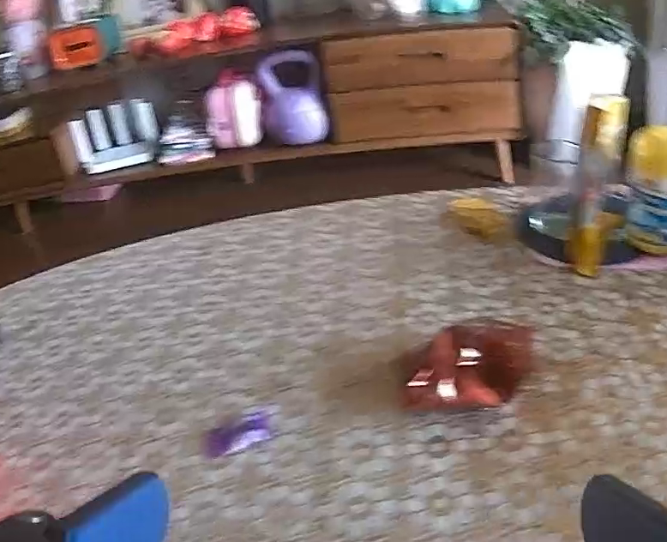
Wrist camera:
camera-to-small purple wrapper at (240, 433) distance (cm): 43
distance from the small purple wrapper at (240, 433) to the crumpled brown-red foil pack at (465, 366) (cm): 16
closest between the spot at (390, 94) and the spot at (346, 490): spot at (346, 490)
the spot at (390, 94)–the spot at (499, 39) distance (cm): 33
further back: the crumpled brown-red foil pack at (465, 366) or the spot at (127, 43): spot at (127, 43)
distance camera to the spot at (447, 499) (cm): 36
